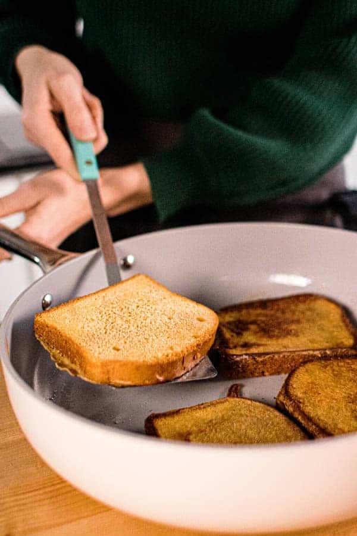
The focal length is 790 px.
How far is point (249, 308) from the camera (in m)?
0.57
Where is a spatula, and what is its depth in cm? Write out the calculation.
Pixel: (106, 236)
Endpoints: (68, 131), (191, 379)
Span in the image = sqrt((191 - 68)**2 + (379 - 131)**2) = 277 px
Actual span ~ 20.3 cm
Distance from the camera = focal length * actual span / span in the image = 790 * 20.3 / 277 = 57.9 cm
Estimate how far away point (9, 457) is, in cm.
44.8
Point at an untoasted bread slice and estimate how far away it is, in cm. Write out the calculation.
Pixel: (127, 333)
Endpoints: (36, 335), (215, 330)
Span in the image = sqrt((215 - 36)**2 + (335 - 330)**2) = 179 px
Actual span ~ 11.2 cm
Distance from the camera = focal length * actual span / span in the image = 790 * 11.2 / 179 = 49.4 cm
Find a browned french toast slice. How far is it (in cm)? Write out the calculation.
Pixel: (225, 423)
Endpoints: (145, 421), (303, 432)
Span in the image = sqrt((303 - 145)**2 + (432 - 421)**2) = 158 px
Actual span ~ 8.9 cm
Distance from the camera = focal length * actual span / span in the image = 790 * 8.9 / 158 = 44.5 cm
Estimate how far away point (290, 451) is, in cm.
36.0
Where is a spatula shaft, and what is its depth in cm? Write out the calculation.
Pixel: (103, 233)
Endpoints: (91, 179), (115, 283)
Span in the image = sqrt((115 - 91)**2 + (283 - 179)**2) = 107 px
Actual span ~ 7.7 cm
Distance from the camera = focal length * actual span / span in the image = 790 * 7.7 / 107 = 56.9 cm
